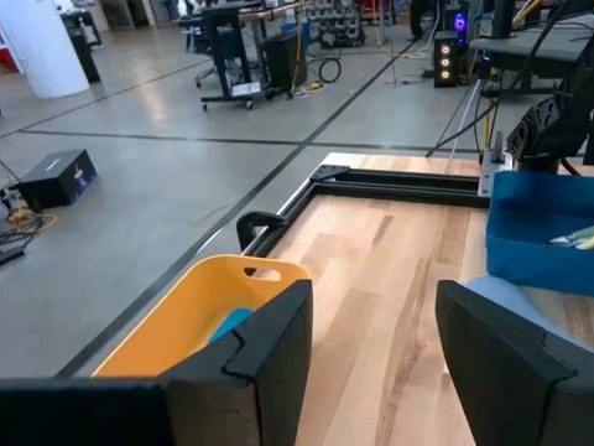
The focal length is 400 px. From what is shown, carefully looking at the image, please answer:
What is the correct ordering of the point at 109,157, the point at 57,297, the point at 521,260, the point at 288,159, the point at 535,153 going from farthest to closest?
the point at 109,157 → the point at 288,159 → the point at 57,297 → the point at 535,153 → the point at 521,260

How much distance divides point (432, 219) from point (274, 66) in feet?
13.469

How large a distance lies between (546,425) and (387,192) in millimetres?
635

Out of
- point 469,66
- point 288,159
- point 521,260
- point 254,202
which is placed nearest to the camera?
point 521,260

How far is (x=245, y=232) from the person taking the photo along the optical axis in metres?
0.639

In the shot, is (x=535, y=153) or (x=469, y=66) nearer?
(x=535, y=153)

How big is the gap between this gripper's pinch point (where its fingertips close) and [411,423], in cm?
29.6

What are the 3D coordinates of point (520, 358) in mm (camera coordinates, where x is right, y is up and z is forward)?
(37, -22, 62)

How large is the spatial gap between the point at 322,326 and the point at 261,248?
0.174 meters

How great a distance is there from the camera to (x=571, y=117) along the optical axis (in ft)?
1.501

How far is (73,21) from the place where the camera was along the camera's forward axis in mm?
5574

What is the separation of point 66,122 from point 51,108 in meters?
0.783

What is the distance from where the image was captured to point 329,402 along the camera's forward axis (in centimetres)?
37.9

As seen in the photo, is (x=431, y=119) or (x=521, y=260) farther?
(x=431, y=119)

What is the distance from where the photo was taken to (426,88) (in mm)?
4017

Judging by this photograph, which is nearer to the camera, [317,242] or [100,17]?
[317,242]

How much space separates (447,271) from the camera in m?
0.502

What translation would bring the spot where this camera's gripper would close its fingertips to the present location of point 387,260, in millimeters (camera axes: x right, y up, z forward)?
(104, -32, 435)

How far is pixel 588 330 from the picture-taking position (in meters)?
0.388

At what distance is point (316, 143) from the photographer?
3178 millimetres

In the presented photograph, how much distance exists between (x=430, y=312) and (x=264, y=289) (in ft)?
0.637

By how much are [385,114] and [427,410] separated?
342.3 centimetres

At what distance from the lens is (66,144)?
3.993m

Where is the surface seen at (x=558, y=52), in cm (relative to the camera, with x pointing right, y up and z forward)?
(56.9, 37.1, 81.2)

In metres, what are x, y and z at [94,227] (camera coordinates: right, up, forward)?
(-1.232, -0.027, 2.594)

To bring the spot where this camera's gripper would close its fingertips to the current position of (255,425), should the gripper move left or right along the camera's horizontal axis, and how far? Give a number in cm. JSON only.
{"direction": "left", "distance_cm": 2.8}

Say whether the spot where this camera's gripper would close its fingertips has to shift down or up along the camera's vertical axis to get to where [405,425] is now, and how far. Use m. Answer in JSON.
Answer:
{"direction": "down", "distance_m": 0.160}
